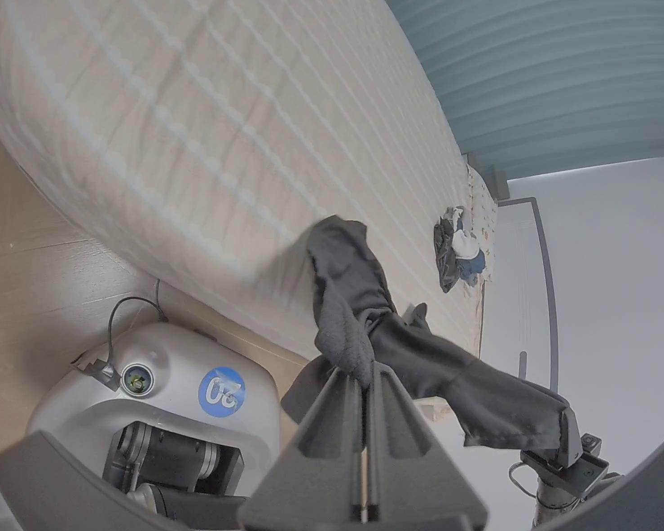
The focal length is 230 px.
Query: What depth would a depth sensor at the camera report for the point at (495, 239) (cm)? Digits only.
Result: 138.8
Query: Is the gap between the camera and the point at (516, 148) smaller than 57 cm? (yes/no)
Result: no
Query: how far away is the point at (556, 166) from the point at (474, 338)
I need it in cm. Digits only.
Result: 161.9
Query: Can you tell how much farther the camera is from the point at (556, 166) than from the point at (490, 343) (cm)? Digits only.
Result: 18.8
